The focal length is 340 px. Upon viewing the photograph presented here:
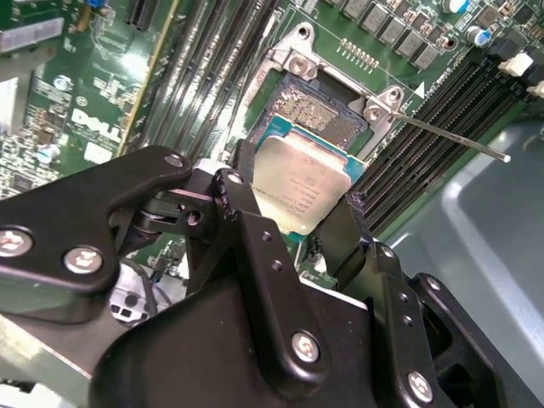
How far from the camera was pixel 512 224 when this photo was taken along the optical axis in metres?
0.159

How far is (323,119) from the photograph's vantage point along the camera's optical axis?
0.581 ft

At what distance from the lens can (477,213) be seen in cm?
17.9

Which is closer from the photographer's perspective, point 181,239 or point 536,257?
point 536,257

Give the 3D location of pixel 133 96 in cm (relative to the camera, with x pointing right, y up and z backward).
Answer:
(-7.2, 5.5, -17.5)

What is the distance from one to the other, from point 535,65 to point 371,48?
0.236 feet

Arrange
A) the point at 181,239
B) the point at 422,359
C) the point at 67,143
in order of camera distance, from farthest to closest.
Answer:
the point at 181,239, the point at 67,143, the point at 422,359

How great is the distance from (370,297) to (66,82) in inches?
6.91

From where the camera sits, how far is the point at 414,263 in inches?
7.83

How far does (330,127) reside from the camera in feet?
0.589

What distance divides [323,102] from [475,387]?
5.27 inches

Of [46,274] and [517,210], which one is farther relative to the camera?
[517,210]

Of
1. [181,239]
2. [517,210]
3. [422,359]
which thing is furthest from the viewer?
[181,239]

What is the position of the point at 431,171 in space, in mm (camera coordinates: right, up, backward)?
(94, 18, -195)

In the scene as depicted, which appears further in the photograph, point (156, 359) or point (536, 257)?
point (536, 257)

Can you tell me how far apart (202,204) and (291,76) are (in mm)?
92

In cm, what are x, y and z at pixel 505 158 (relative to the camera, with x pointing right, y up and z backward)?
(7.5, 1.4, -10.7)

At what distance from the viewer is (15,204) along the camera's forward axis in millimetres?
63

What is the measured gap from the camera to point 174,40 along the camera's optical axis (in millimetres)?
148

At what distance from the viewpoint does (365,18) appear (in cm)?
14.7

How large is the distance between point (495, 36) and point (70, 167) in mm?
236

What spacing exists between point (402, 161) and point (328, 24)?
84 mm

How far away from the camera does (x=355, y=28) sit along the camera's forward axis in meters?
0.154
